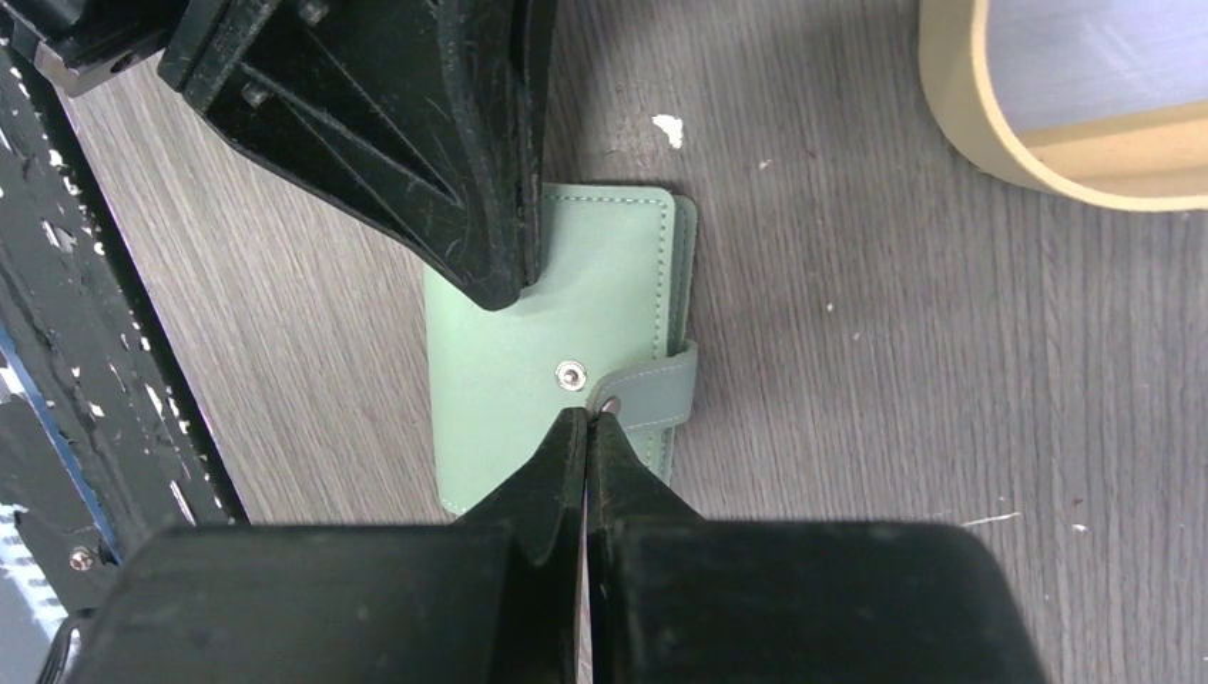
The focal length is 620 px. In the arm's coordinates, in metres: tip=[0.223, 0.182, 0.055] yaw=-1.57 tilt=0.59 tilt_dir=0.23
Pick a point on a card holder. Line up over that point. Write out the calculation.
Card holder: pixel (584, 345)
Going straight down, the gripper lands at: (599, 387)
Error right in the image ≈ -0.004 m
Error up in the image ≈ 0.012 m
Image right, in the arm's axes = (cos(yaw), sin(yaw)) = (cos(-1.57), sin(-1.57)) = (0.001, -1.000)
Image up, in the arm's axes = (-sin(yaw), cos(yaw)) = (1.000, 0.001)
Move = error right × image right + error up × image up = -0.004 × (0.001, -1.000) + 0.012 × (1.000, 0.001) = (0.012, 0.004) m
Goal = tip + move = (0.223, 0.182) + (0.012, 0.004) = (0.235, 0.186) m
Length of the move = √(0.012² + 0.004²) = 0.013 m
Already lined up (within 0.02 m)? 0.013 < 0.02, so yes
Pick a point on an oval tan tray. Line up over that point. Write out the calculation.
Oval tan tray: pixel (1121, 163)
Going straight down, the gripper lands at: (599, 387)
Error right in the image ≈ 0.123 m
Error up in the image ≈ 0.061 m
Image right, in the arm's axes = (cos(yaw), sin(yaw)) = (cos(-1.57), sin(-1.57)) = (0.001, -1.000)
Image up, in the arm's axes = (-sin(yaw), cos(yaw)) = (1.000, 0.001)
Move = error right × image right + error up × image up = 0.123 × (0.001, -1.000) + 0.061 × (1.000, 0.001) = (0.061, -0.123) m
Goal = tip + move = (0.223, 0.182) + (0.061, -0.123) = (0.284, 0.059) m
Length of the move = √(0.061² + (-0.123)²) = 0.137 m
Already lined up (within 0.02 m)? 0.137 ≥ 0.02, so no
